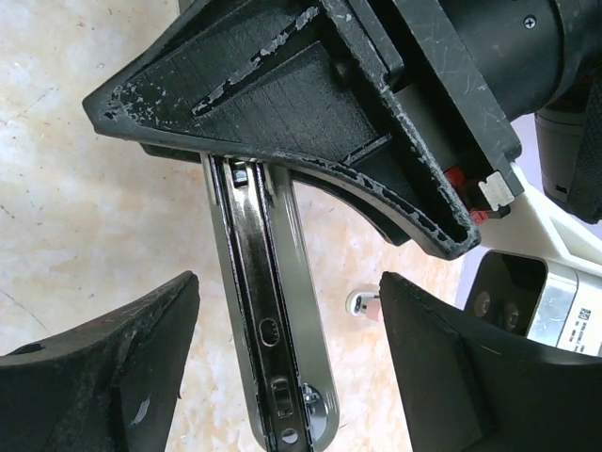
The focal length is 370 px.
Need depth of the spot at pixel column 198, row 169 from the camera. about 10.7 inches
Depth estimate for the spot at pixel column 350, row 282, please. about 16.2 inches
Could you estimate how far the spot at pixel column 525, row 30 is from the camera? about 4.2 inches
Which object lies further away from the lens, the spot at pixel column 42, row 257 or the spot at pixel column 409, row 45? the spot at pixel column 42, row 257
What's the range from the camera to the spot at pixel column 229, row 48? about 4.3 inches
